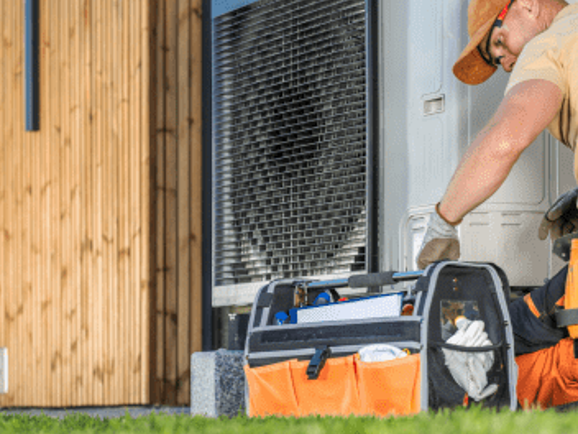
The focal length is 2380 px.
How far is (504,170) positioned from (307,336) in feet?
2.47

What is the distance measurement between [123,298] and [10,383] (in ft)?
4.71

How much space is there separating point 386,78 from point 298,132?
74 centimetres

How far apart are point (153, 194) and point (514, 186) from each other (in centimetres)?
458

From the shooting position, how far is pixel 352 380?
6.16 metres

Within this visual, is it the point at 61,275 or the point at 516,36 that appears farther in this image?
the point at 61,275

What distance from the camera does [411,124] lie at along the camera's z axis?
8.47 meters

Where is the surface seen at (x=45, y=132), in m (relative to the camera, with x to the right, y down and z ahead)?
(-1.37, -0.48, 13.42)

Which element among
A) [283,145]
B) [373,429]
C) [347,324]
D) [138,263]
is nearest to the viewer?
[373,429]

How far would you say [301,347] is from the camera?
664cm

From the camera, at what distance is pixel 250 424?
4634 mm

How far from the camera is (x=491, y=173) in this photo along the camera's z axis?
20.8 feet

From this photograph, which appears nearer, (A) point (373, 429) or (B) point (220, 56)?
(A) point (373, 429)

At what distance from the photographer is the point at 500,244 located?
7.99 metres

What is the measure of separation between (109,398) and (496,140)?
21.1 feet

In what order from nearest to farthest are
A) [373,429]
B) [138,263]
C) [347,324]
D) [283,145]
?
[373,429] → [347,324] → [283,145] → [138,263]

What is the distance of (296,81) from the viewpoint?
9.41 meters

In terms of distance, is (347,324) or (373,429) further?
(347,324)

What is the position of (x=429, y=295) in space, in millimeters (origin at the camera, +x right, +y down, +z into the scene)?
(352, 196, 5961)

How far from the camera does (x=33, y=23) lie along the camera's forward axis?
1344cm

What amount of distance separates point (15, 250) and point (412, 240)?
18.3ft

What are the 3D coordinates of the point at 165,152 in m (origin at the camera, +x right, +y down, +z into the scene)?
(-0.65, -0.34, 12.52)

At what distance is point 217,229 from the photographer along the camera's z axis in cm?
1033
